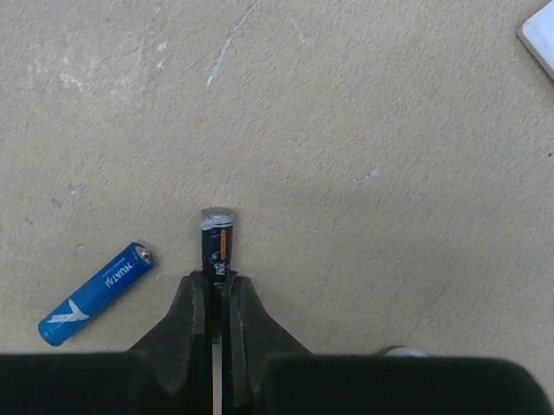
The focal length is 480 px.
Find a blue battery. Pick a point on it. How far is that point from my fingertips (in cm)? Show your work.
Where the fingertips would meet: pixel (220, 281), depth ~ 14.8 cm
Blue battery: pixel (130, 264), depth ~ 14.4 cm
Ahead = object depth - fingertip depth = 14.4 - 14.8 = -0.4 cm
Right of the fingertips ~ -2.7 cm
Down from the fingertips ~ -0.6 cm
Distance = sqrt(ahead**2 + right**2 + down**2) = sqrt((-0.4)**2 + (-2.7)**2 + (-0.6)**2) = 2.8 cm
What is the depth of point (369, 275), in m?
0.151
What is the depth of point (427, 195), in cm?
14.6
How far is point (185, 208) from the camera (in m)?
0.150
